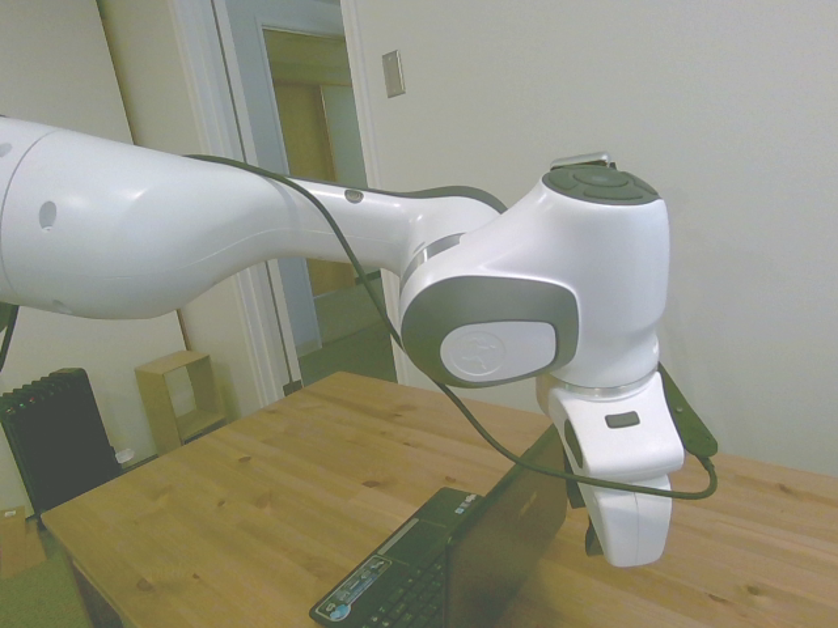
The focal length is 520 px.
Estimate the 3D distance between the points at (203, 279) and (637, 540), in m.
0.330
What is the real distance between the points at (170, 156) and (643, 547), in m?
0.395
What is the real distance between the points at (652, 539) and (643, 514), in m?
0.023
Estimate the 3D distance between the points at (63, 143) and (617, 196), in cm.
30.6
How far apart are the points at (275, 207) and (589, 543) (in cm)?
38.0
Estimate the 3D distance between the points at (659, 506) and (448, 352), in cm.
16.9
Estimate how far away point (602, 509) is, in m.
0.332
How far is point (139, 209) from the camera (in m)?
0.282
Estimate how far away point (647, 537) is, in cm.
33.7
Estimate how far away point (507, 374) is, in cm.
31.8
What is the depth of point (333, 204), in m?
0.388
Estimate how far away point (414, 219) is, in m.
0.398
